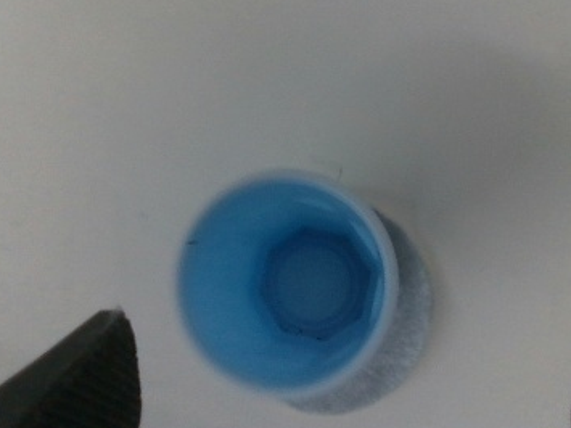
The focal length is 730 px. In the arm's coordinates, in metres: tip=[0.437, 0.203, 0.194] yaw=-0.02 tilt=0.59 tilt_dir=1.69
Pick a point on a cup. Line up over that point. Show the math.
Cup: pixel (290, 280)
Going straight down, the gripper lands at: (375, 359)
Offset right in the image ≈ -0.035 m
Offset up in the image ≈ 0.031 m
Image right, in the arm's axes = (cos(yaw), sin(yaw)) = (cos(-0.02), sin(-0.02)) = (1.000, -0.020)
Image up, in the arm's axes = (-sin(yaw), cos(yaw)) = (0.020, 1.000)
Move = offset right · image right + offset up · image up = -0.035 · (1.000, -0.020) + 0.031 · (0.020, 1.000) = (-0.034, 0.032) m
Goal = tip + move = (0.437, 0.203) + (-0.034, 0.032) = (0.403, 0.235) m
Distance to move = √((-0.034)² + 0.032²) = 0.047 m
Lined up to begin with (within 0.02 m)? 0.047 ≥ 0.02, so no
